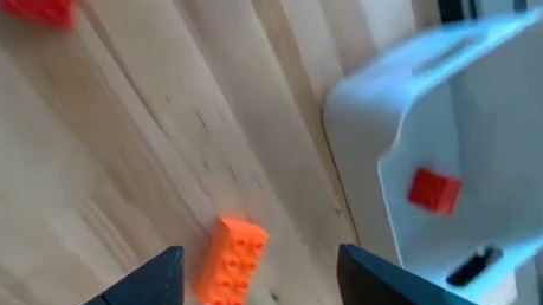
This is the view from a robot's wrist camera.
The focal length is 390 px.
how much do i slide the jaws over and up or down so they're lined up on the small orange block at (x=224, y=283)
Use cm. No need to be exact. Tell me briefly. Go 2 centimetres left and 10 centimetres down.
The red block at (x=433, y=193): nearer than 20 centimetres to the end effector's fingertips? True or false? false
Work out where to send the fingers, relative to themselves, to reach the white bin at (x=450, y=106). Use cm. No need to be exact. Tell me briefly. It needs 18 centimetres right, 1 centimetre up and 24 centimetres forward.
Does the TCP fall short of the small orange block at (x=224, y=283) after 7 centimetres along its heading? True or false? true
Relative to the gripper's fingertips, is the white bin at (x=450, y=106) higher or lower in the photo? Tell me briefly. The white bin at (x=450, y=106) is higher in the photo.
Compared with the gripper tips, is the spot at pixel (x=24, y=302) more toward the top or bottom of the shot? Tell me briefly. The spot at pixel (x=24, y=302) is nearer the bottom of the shot than the gripper tips.
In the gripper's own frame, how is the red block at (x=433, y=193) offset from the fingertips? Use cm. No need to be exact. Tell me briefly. You'd move 17 centimetres right, 6 centimetres down and 22 centimetres forward.
